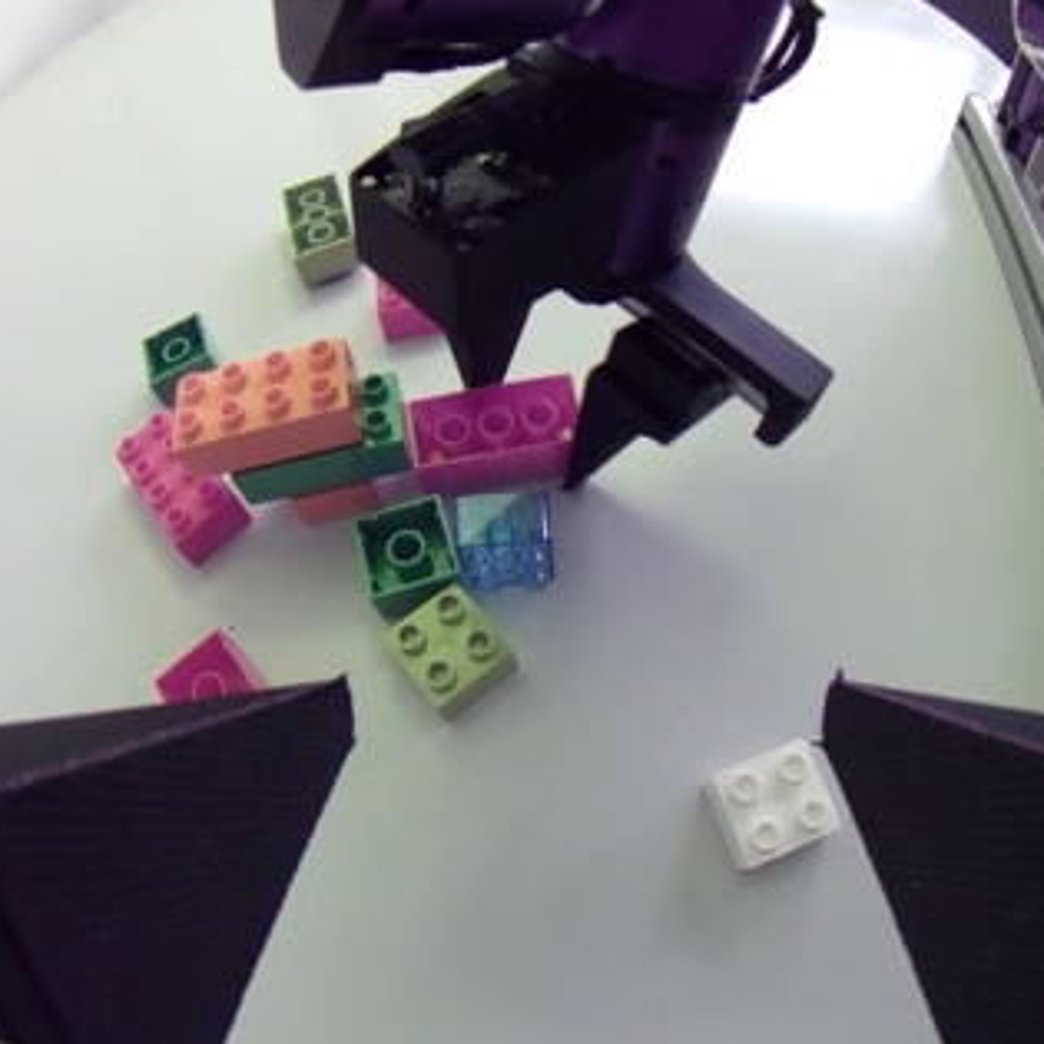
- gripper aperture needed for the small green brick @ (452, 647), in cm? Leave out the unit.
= 3.0
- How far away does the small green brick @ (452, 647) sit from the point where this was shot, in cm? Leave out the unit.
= 23.1
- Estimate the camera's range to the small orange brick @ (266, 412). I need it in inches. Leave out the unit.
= 8.7
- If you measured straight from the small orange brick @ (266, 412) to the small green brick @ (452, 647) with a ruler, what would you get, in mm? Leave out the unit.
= 95
